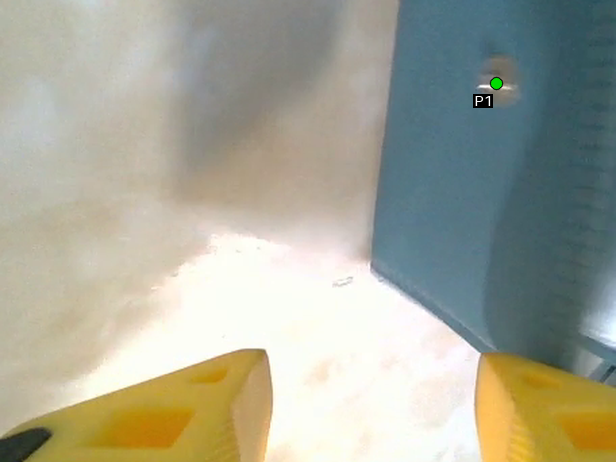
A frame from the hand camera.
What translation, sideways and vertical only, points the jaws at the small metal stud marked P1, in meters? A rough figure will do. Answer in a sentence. Translate 0.02 m right and 0.04 m up.
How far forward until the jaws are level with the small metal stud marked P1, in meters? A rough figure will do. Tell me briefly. 0.04 m along the approach axis.
